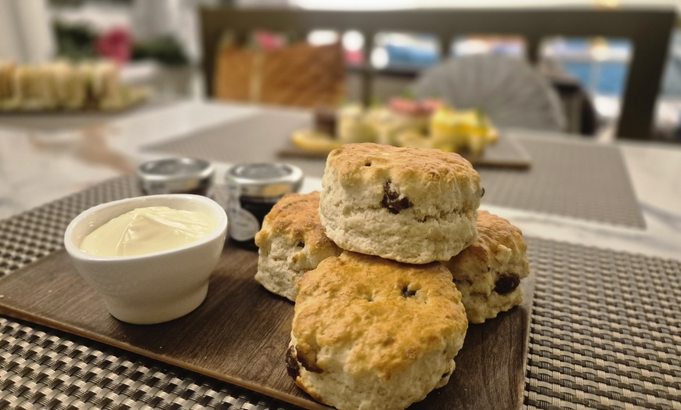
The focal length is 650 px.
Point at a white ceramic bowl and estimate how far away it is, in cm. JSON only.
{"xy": [149, 271], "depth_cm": 28.1}
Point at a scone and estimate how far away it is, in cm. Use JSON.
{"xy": [399, 201], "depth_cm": 27.9}
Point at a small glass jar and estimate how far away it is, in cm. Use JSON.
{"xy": [256, 196], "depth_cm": 37.4}
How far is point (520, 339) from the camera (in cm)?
29.0
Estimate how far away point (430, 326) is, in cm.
24.9
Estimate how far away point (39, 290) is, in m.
0.320
